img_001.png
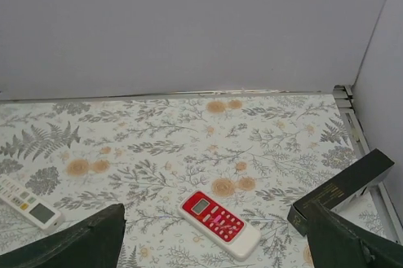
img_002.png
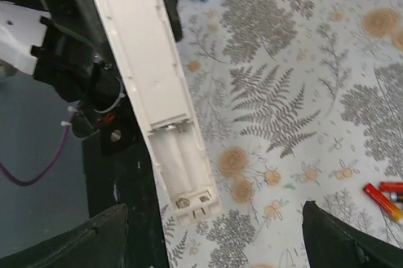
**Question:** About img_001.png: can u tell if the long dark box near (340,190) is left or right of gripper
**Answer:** Right

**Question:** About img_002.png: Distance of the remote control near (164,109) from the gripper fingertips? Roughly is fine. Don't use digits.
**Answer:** Six centimetres

